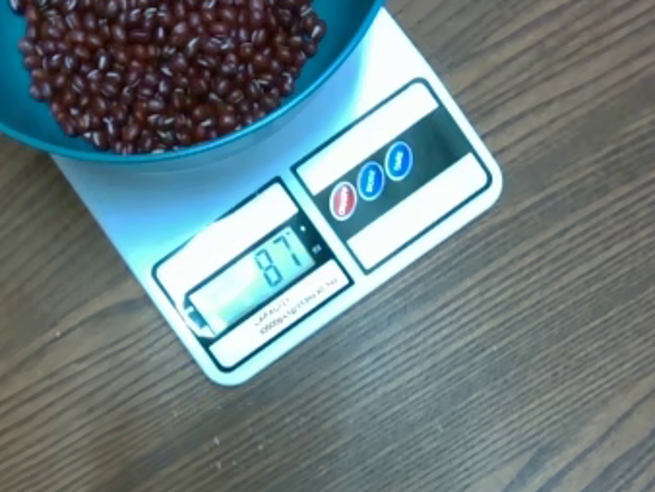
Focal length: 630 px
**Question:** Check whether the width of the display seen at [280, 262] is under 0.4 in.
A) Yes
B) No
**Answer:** B

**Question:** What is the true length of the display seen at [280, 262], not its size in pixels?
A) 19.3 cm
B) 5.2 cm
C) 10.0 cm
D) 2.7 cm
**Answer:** B

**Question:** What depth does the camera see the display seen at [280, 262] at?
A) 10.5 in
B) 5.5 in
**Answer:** A

